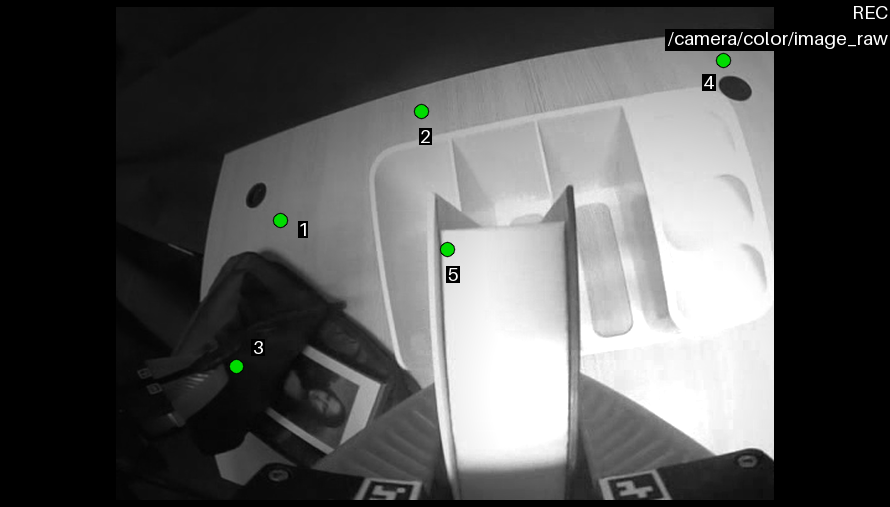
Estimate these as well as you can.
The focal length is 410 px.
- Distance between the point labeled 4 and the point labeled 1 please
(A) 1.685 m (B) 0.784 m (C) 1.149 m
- (B)
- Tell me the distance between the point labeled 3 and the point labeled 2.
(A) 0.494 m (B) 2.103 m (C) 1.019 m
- (A)
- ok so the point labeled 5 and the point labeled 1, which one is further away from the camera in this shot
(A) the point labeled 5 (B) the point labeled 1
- (B)
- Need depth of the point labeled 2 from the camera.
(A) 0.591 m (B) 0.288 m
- (A)
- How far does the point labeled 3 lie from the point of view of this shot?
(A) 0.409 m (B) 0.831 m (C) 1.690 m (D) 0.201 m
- (A)
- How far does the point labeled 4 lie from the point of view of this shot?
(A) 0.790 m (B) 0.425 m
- (B)
